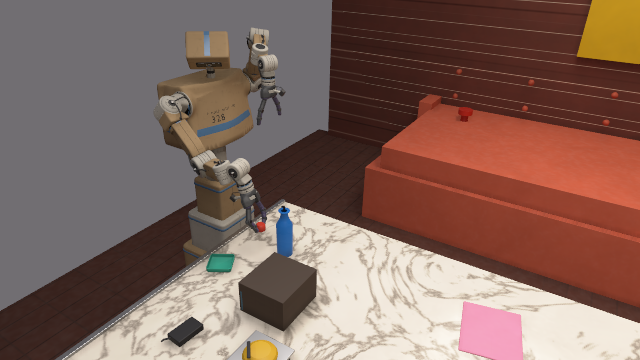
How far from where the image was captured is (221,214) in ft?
7.588

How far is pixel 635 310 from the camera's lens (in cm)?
279.2

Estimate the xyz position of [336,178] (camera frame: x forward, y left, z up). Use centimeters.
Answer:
(427.0, -15.4, 1.4)

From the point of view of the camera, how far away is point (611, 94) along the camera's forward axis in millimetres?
3490

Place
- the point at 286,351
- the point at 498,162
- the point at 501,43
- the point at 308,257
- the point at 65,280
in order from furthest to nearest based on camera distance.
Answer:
the point at 501,43 > the point at 498,162 > the point at 65,280 > the point at 308,257 > the point at 286,351

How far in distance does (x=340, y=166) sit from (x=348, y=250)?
276.2 centimetres

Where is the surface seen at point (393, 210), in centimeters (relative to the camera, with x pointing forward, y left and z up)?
(350.2, -56.4, -23.4)

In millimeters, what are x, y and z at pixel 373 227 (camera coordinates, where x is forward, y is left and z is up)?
(3547, -416, -369)

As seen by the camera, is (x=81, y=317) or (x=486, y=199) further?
(x=486, y=199)

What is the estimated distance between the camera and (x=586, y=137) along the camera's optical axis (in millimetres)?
3640

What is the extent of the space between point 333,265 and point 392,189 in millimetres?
1832

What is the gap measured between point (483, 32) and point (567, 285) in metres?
2.189

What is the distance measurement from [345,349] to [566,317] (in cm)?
73.5

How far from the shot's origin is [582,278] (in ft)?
9.613

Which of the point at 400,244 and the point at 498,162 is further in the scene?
the point at 498,162

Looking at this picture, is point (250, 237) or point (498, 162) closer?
point (250, 237)

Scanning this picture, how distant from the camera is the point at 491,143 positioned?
3488mm

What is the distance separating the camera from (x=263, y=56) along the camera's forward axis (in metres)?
1.865

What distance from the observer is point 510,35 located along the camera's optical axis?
383.3 centimetres

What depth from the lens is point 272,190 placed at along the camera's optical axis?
4039mm

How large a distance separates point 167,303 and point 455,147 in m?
2.520

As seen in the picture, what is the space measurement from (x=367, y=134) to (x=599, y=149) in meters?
2.209

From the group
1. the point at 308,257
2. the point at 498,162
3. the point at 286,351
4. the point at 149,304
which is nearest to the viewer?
the point at 286,351
